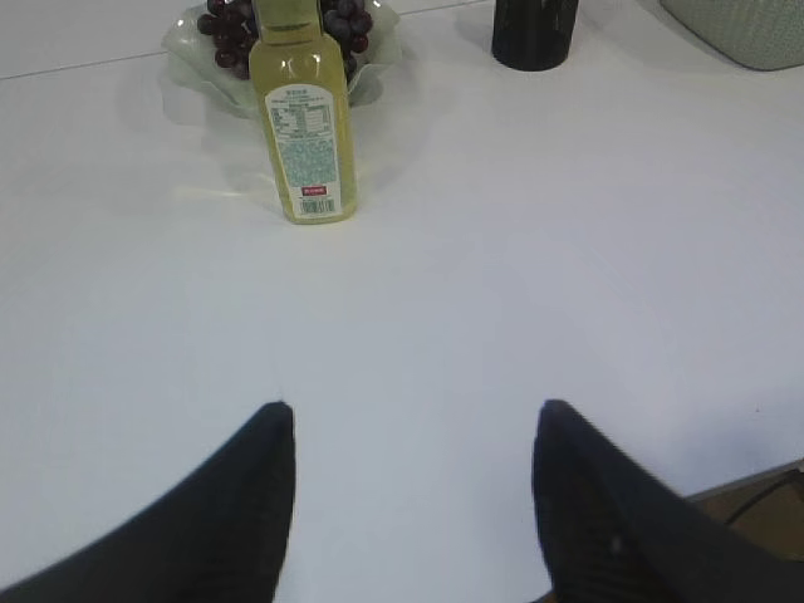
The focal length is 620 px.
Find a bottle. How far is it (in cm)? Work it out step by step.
Position in the image: (294, 62)
Edge pixels: (261, 116), (347, 102)
Apparent size = sqrt((347 - 261)^2 + (116 - 102)^2) = 87 px
Actual size ≈ 5.8 cm
Distance from the camera = focal length * actual size / apparent size = 620 * 5.8 / 87 = 41.3 cm
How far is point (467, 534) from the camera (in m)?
0.339
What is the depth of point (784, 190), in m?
0.506
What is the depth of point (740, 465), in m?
0.362
